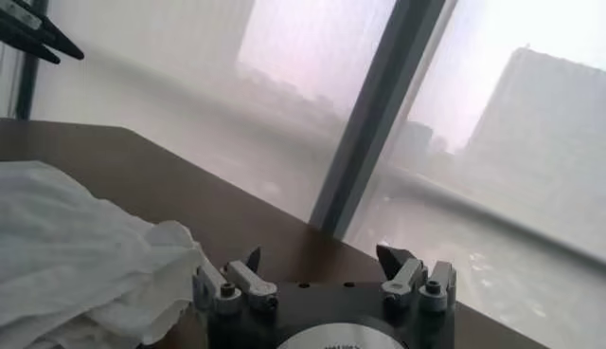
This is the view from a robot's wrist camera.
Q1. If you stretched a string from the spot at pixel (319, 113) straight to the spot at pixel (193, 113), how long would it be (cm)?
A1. 32.8 cm.

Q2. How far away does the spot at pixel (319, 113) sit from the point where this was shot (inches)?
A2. 27.0 in.

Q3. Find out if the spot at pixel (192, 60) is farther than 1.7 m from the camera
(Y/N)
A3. N.

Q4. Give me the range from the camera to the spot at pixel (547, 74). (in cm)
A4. 55.5 cm.

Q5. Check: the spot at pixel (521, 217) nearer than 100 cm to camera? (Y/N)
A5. Y.

